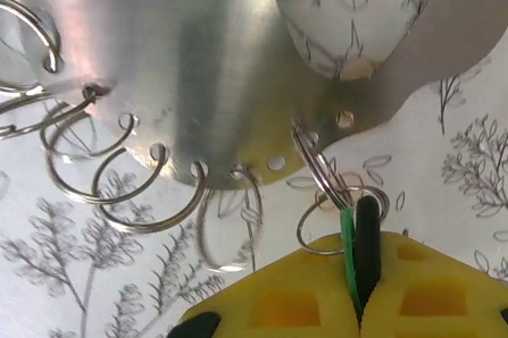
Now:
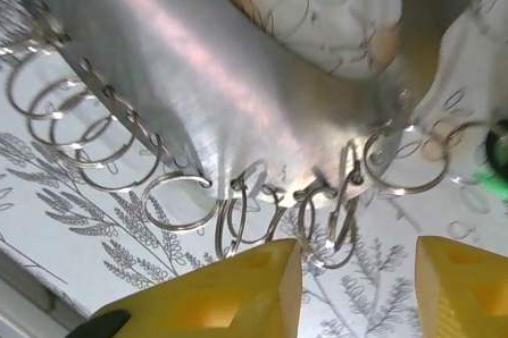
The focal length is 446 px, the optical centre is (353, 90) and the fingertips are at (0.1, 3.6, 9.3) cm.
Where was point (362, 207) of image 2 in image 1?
[214, 214]
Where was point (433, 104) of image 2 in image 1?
[358, 152]
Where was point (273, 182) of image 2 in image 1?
[142, 116]
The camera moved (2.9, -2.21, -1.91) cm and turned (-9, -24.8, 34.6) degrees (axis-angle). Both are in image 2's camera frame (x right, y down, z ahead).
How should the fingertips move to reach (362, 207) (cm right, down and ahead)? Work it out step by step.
Same point in image 1: (214, 214)
Lens distortion: small
With the camera's turn undone = (214, 214) rotated by (9, 24.8, -34.6) degrees = (473, 141)
Parallax in x = 473 - 362 = 111 px
Pixels from centre = 473 - 353 = 120 px
Depth = (focal length * move right - pixels from centre * move ahead) / parallax = (446 * 2.9 - 120 * (-1.91)) / 111 = (1293.4 - (-229.2)) / 111 = 1522.6 / 111 = 13.7 cm
Right of the camera = (x - centre x) * depth / focal length = (362 - 353) * 13.7 / 446 = 0.3 cm
Down from the camera = (y - centre y) * depth / focal length = (207 - 90) * 13.7 / 446 = 3.6 cm
From the fingertips = (right, down, depth) - fingertips = (0.3, 3.6, 13.7) - (0.1, 3.6, 9.3) = (0.2, 0.0, 4.4) cm
Between the fingers? no
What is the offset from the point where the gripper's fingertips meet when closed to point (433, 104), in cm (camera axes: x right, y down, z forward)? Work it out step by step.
Same point in image 1: (358, 152)
Lens distortion: small
With the camera's turn undone = (358, 152) rotated by (9, 24.8, -34.6) degrees = (570, 11)
Parallax in x = 570 - 433 = 137 px
Pixels from centre = 570 - 353 = 217 px
Depth = (focal length * move right - pixels from centre * move ahead) / parallax = (446 * 2.9 - 217 * (-1.91)) / 137 = (1293.4 - (-414.47)) / 137 = 1707.87 / 137 = 12.5 cm
Right of the camera = (x - centre x) * depth / focal length = (433 - 353) * 12.5 / 446 = 2.2 cm
Down from the camera = (y - centre y) * depth / focal length = (104 - 90) * 12.5 / 446 = 0.4 cm
From the fingertips = (right, down, depth) - fingertips = (2.2, 0.4, 12.5) - (0.1, 3.6, 9.3) = (2.1, -3.2, 3.2) cm
Between the fingers? no
